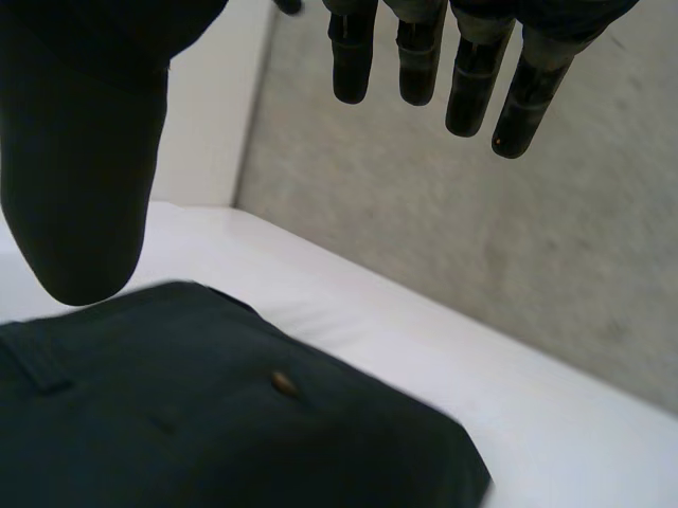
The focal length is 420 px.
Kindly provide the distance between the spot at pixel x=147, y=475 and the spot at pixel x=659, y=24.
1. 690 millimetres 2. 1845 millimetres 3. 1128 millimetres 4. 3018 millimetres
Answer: 1. 690 millimetres
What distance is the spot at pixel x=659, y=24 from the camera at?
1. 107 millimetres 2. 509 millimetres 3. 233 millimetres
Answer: 2. 509 millimetres
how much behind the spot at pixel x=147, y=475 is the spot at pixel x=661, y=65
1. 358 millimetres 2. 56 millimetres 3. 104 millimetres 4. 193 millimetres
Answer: 1. 358 millimetres
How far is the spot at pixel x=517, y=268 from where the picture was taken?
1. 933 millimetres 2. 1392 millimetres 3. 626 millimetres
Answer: 3. 626 millimetres
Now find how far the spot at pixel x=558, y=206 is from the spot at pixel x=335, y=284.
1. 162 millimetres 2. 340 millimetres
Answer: 2. 340 millimetres
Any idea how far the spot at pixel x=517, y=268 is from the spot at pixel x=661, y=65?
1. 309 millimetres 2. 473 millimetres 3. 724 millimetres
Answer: 1. 309 millimetres
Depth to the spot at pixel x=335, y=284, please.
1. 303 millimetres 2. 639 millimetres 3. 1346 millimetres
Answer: 2. 639 millimetres
